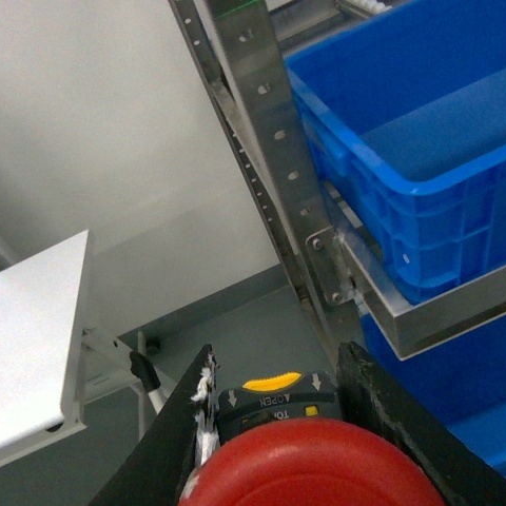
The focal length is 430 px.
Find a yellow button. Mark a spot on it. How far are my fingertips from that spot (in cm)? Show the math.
Where the fingertips would meet: at (281, 361), depth ≈ 10.0 cm
Yellow button: at (280, 382), depth ≈ 9.5 cm
Forward = object depth − fingertip depth = 9.5 − 10.0 = -0.5 cm
Right of the fingertips ≈ -0.1 cm
Down from the fingertips ≈ 0.3 cm
Total distance = √(forward² + right² + down²) = √((-0.5)² + (-0.1)² + 0.3²) = 0.6 cm
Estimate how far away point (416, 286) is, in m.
0.420
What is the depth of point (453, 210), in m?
0.349
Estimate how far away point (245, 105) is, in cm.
40.4
